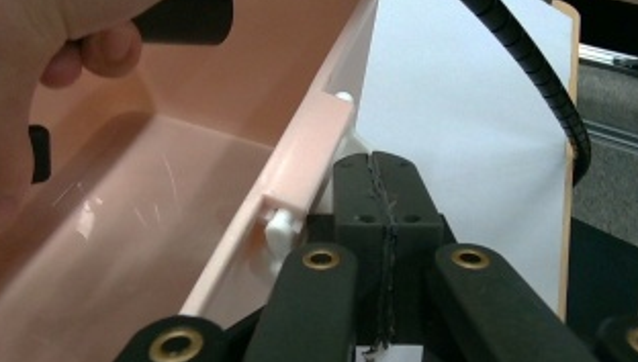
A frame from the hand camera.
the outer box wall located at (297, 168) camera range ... 83 millimeters
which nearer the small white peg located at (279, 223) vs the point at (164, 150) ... The small white peg located at (279, 223)
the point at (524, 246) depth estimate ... 230 millimeters
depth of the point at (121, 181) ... 244 millimeters
